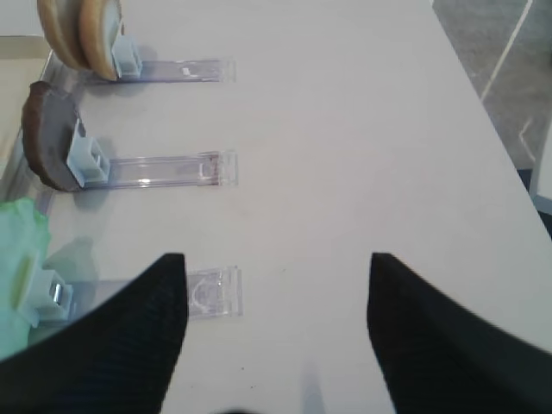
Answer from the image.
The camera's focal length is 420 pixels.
> How far does the camera sit from the lettuce at (17, 250)?
A. 73.5 cm B. 45.6 cm C. 28.2 cm D. 118.7 cm
C
> How far does the camera sit from the spot at pixel (527, 76)?
A. 87.9 cm B. 173.0 cm
B
> How far does the camera sit from the spot at pixel (483, 41)?
A. 358.1 cm B. 186.0 cm C. 689.6 cm
B
> How far does the camera sit from the spot at pixel (245, 75)?
A. 49.1 cm B. 25.6 cm C. 6.9 cm D. 13.3 cm
A
> How far does the camera sit from the spot at pixel (17, 44)?
A. 470.3 cm B. 48.0 cm C. 219.8 cm D. 102.7 cm
B
